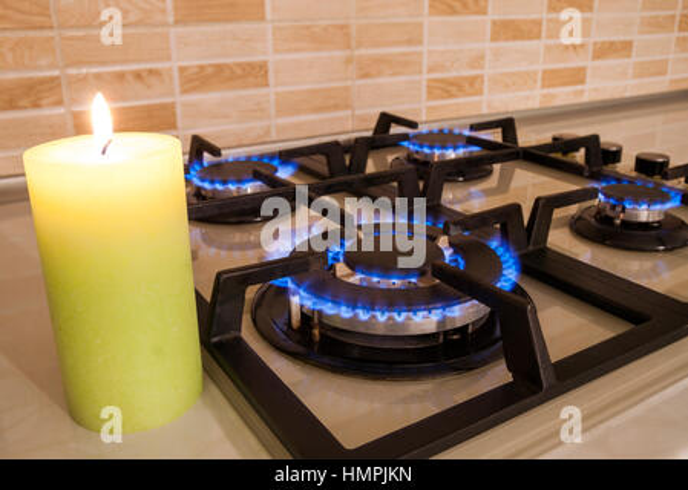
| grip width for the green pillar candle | 6.7 centimetres. |
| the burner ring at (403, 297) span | 11.9 centimetres. |
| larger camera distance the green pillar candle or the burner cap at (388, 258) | The burner cap. |
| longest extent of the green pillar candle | 13.5 centimetres. |
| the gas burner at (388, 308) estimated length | 14.6 centimetres. |
